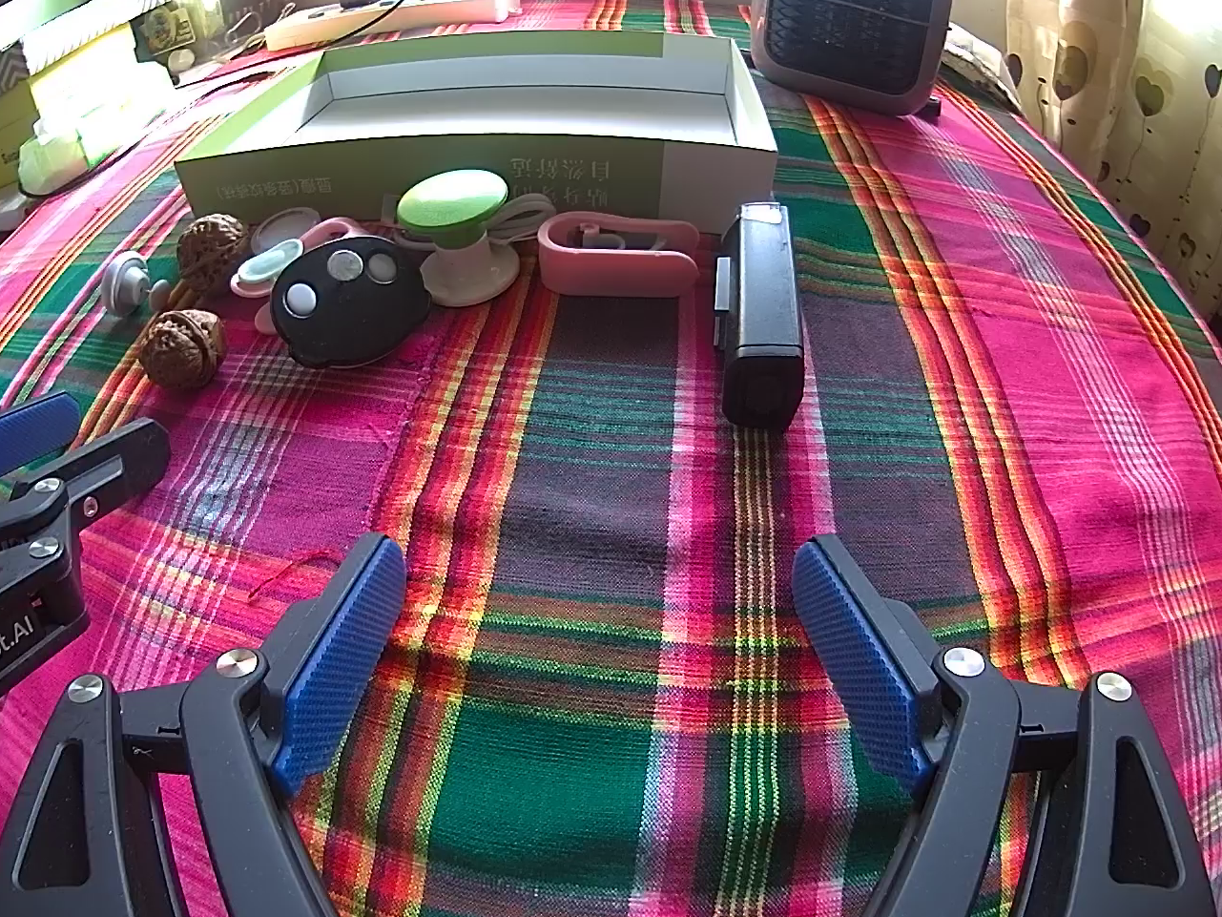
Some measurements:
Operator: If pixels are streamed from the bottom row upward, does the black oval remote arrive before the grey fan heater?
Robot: Yes
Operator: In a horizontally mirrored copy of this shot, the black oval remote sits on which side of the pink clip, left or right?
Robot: Right
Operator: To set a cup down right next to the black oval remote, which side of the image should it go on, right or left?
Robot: Left
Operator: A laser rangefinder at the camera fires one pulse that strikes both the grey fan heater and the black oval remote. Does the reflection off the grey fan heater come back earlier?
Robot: No
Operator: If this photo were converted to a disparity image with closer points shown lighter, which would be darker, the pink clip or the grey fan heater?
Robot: The grey fan heater
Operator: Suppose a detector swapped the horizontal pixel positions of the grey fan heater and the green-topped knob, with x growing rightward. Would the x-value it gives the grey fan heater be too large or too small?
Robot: Too small
